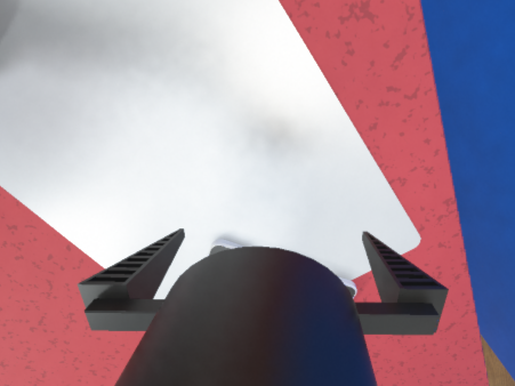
**In which lateral direction, left or right, does the spot at (23, 18) sit relative to the gripper?**
Left.

**gripper to the spot at (246, 146): go left or go right?**
Looks like left.

**What does the arm have to do, in the gripper's frame, to bring its fingertips to the spot at (270, 77)?**
1 centimetre to the left, 8 centimetres up and 8 centimetres forward to get there.

**Tool tip moves 5 centimetres along its heading. Still short of the spot at (246, 146) afterwards?**
Yes

**End effector frame, image vertical: up or down toward the spot at (246, 146)?**
It has to go up to point at the spot at (246, 146).

**Quick one: depth of the spot at (23, 18)?**
17 centimetres or so.

